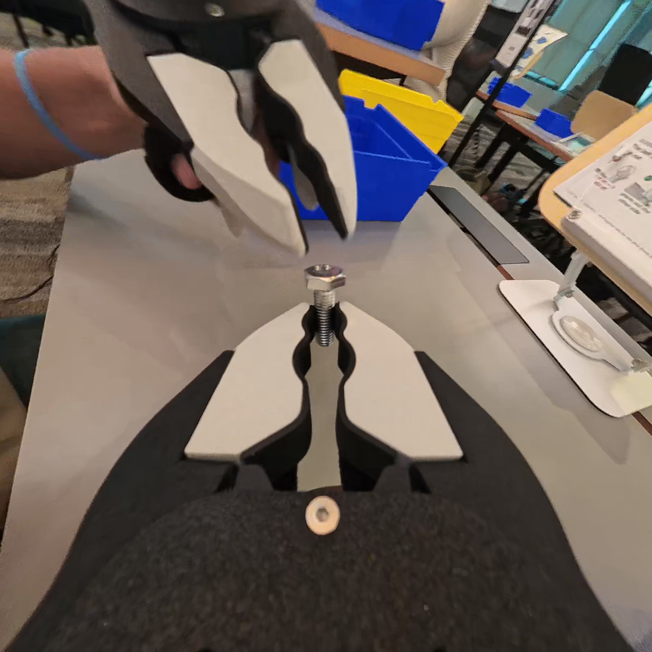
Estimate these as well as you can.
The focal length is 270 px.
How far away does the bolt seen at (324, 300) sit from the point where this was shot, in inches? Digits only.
4.7

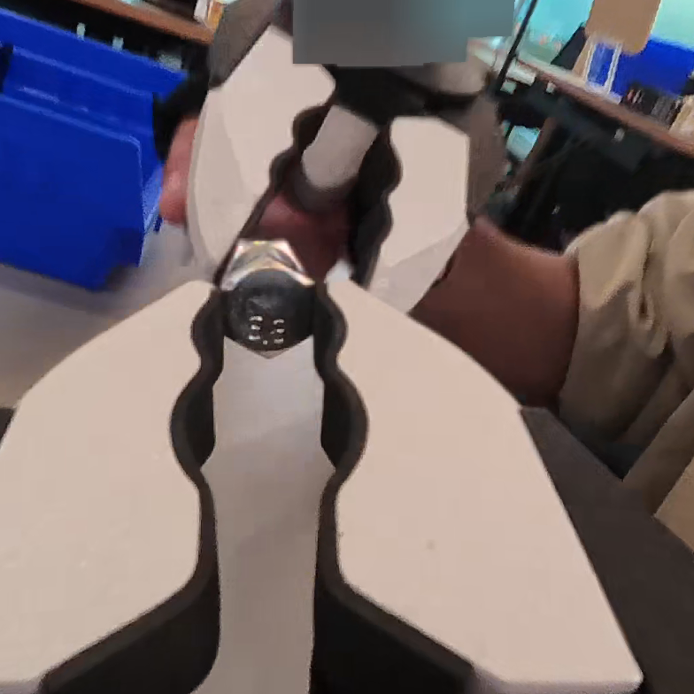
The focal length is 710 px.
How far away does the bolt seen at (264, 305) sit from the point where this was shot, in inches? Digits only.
5.1

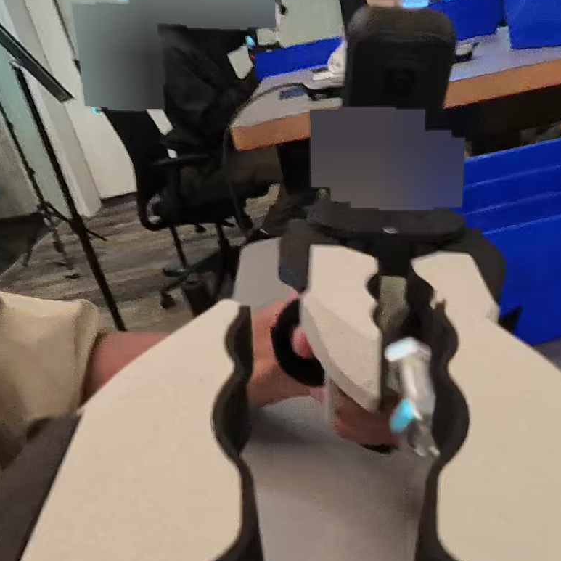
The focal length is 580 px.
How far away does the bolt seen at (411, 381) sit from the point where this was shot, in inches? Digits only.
6.4

